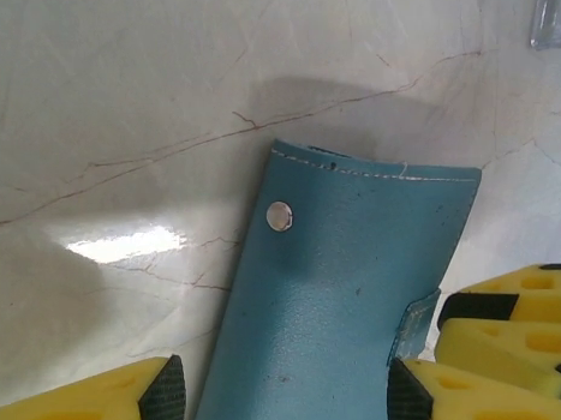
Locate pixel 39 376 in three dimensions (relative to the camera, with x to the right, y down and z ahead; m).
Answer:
(-0.048, 0.033, 0.094)

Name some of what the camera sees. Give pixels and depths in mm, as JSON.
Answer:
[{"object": "card holder", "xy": [326, 312], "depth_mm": 111}]

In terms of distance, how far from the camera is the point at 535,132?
0.722 feet

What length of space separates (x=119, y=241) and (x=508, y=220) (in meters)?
0.210

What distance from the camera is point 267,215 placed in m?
0.106

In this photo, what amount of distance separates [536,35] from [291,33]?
0.127 m

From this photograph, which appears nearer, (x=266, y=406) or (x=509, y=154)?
(x=266, y=406)

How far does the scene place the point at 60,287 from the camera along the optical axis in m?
0.089

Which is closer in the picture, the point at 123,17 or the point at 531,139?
the point at 123,17

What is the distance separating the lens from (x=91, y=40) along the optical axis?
0.251 feet

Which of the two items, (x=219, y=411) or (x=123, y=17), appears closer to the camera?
(x=123, y=17)

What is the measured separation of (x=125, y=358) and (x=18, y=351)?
24 mm

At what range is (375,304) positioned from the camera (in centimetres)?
12.1

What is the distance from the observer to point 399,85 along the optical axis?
136mm

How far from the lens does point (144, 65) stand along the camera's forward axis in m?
0.084

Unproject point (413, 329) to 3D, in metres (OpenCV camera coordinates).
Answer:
(0.040, 0.036, 0.142)

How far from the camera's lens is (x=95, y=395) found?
7.3 cm
